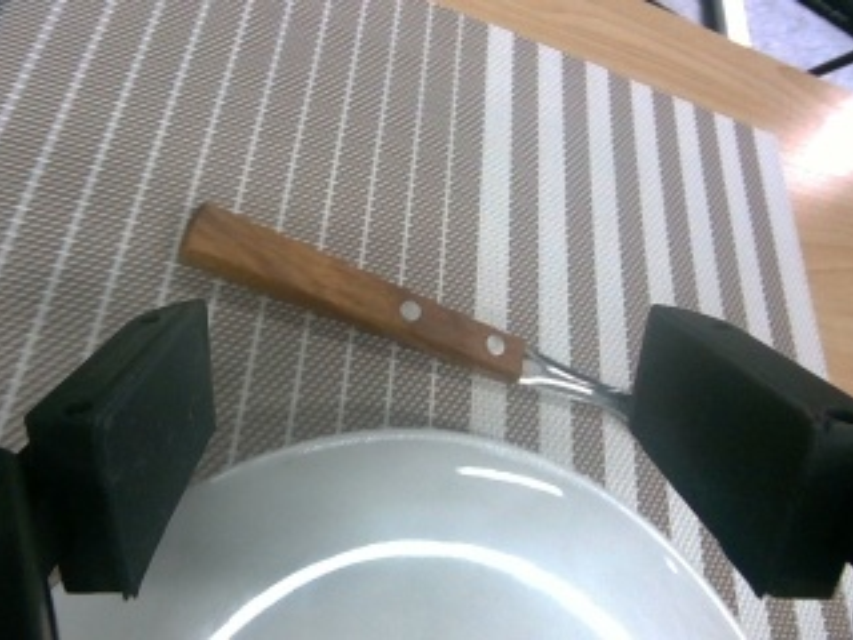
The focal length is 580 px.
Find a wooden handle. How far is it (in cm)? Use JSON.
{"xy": [230, 246], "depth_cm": 14.7}
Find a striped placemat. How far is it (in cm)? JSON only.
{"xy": [526, 185], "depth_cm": 20.4}
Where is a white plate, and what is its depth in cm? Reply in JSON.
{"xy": [379, 534], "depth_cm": 13.7}
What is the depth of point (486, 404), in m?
0.168
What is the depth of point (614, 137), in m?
0.229
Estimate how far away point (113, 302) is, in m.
0.146
